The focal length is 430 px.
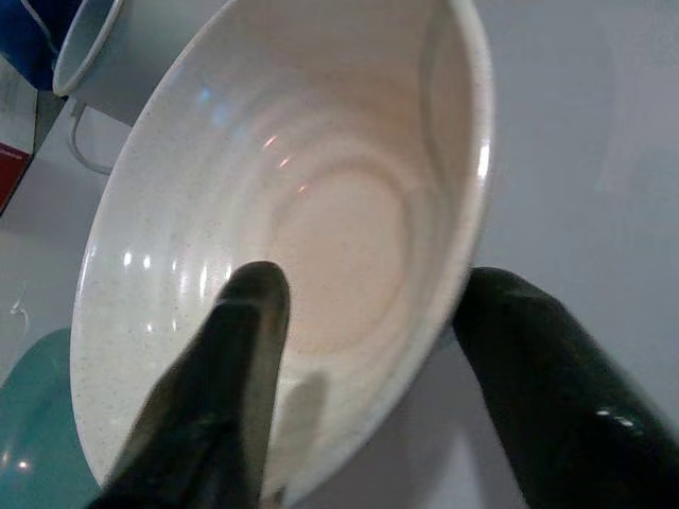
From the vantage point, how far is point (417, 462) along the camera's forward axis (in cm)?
12.1

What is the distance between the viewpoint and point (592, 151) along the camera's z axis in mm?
125

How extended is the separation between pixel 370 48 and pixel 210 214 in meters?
0.096

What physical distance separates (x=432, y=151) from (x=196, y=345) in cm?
8.7

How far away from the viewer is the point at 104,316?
0.172 m

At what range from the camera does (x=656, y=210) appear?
11.1cm

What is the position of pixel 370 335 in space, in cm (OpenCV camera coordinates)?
(1.0, 2.7, 13.4)

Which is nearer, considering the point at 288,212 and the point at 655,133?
the point at 655,133

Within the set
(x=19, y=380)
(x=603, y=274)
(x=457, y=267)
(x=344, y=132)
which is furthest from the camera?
(x=19, y=380)

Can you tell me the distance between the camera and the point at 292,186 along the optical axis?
17.7 cm

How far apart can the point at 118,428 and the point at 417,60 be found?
0.487 feet

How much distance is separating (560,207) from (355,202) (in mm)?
67

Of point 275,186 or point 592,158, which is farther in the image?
point 275,186

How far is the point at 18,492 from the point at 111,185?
22.5 centimetres

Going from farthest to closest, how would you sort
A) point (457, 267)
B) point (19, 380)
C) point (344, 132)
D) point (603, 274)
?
point (19, 380)
point (344, 132)
point (603, 274)
point (457, 267)

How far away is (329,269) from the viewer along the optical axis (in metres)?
0.156

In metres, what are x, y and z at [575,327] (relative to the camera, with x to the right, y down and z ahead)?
(0.038, 0.013, 0.069)

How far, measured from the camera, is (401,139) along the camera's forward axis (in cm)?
13.8

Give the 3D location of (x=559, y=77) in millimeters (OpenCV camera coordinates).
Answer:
(71, -55, 138)

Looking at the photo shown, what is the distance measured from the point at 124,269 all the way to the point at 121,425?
0.063 metres

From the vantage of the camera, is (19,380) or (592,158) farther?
(19,380)

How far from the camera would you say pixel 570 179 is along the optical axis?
0.414ft

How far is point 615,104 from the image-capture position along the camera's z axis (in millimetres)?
125
